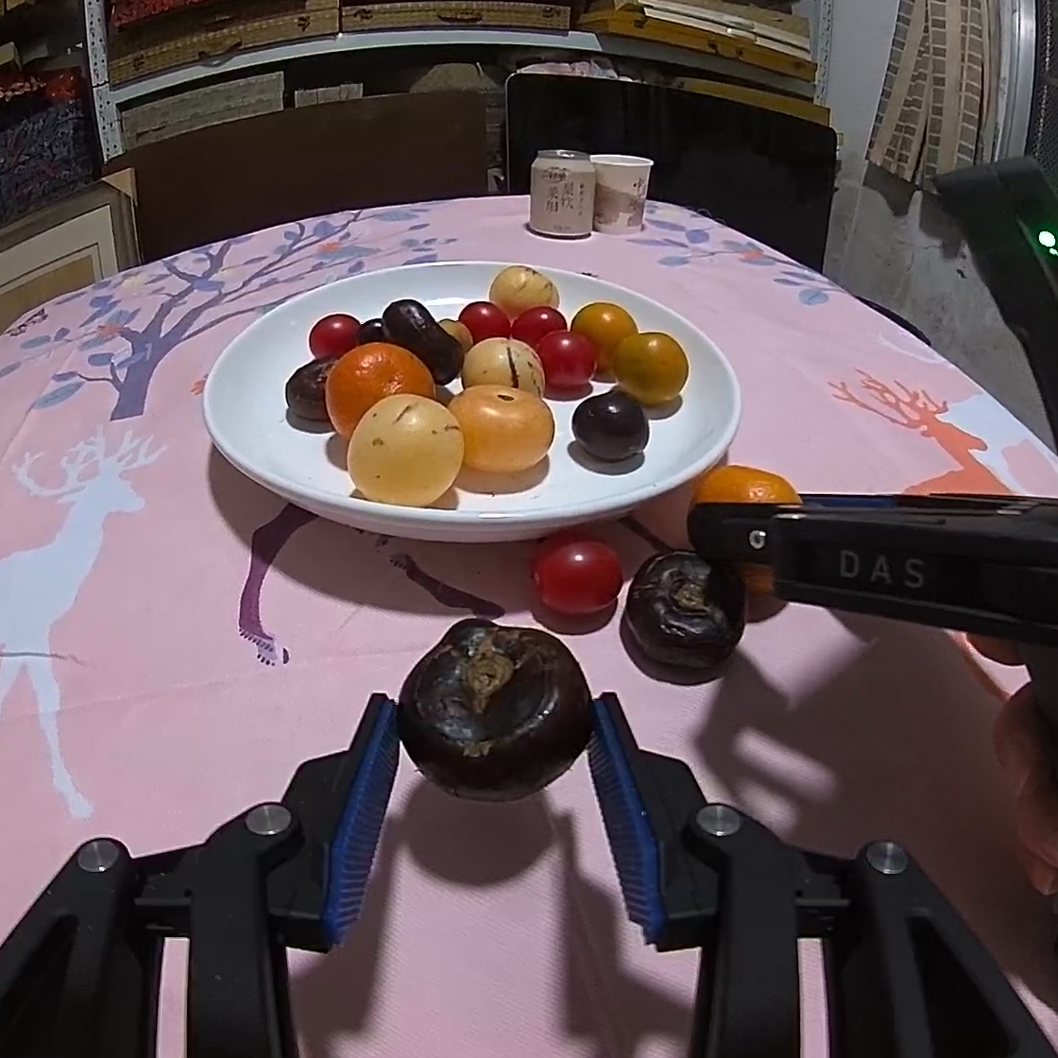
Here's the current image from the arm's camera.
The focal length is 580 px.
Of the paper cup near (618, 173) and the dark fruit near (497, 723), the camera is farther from the paper cup.
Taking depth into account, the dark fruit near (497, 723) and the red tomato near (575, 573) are 0.085 m apart.
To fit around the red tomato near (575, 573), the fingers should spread 0.031 m.
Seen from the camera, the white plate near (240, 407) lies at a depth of 0.250 m.
